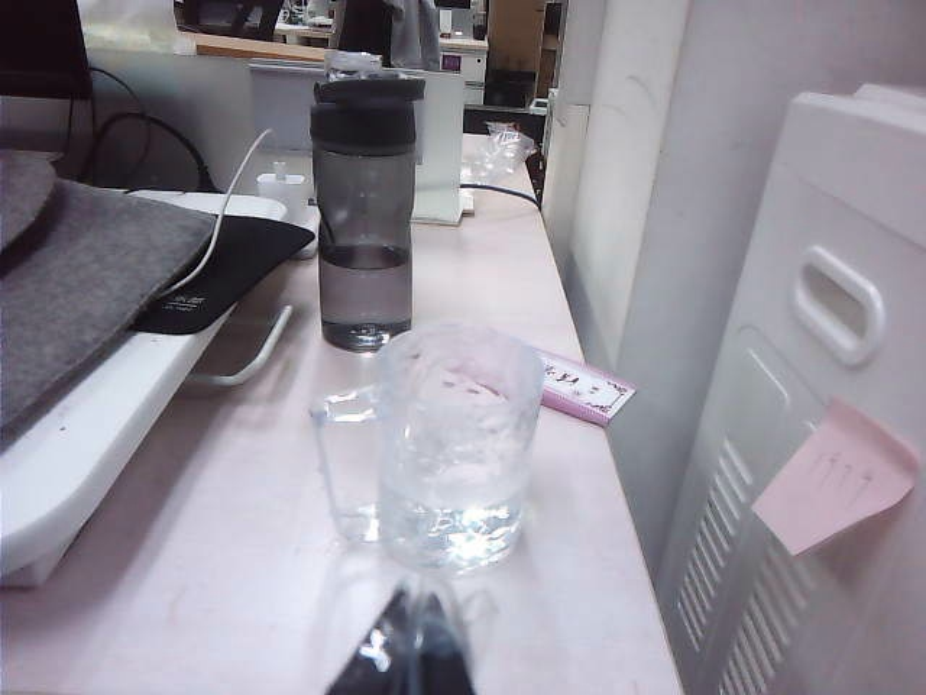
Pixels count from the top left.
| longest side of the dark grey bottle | 7.6 inches |
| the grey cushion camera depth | 15.9 inches |
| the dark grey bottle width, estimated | 2.5 inches |
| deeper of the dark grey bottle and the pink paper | the dark grey bottle |
